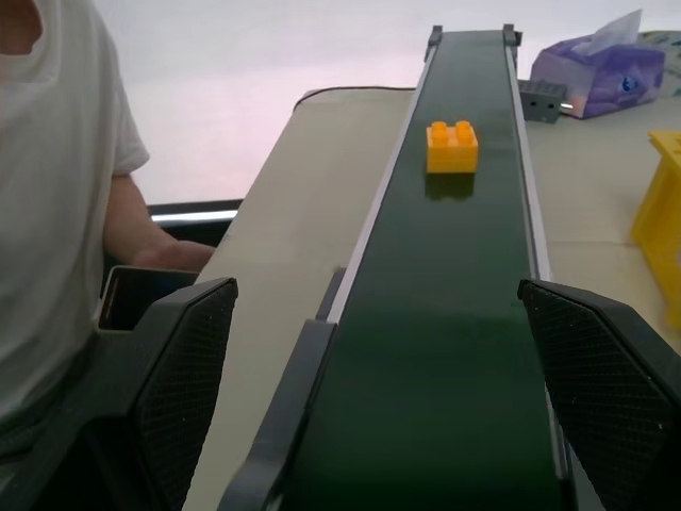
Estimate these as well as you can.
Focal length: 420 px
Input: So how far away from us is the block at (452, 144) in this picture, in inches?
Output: 10.3 in
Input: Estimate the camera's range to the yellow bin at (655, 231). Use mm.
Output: 283 mm
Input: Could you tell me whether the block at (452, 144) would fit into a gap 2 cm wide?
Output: nope
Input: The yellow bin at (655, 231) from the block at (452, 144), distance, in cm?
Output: 15.6 cm
